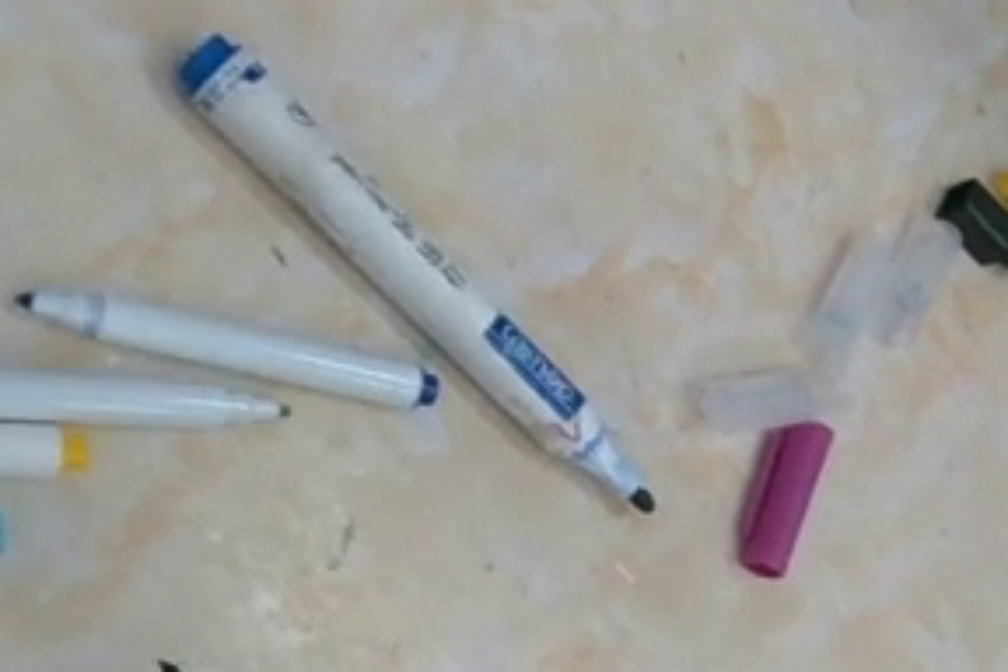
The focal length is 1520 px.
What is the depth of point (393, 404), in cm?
32.6
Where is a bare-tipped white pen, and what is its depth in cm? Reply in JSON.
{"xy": [183, 334], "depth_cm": 29.6}
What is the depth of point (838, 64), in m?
0.42
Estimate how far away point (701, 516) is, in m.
0.37
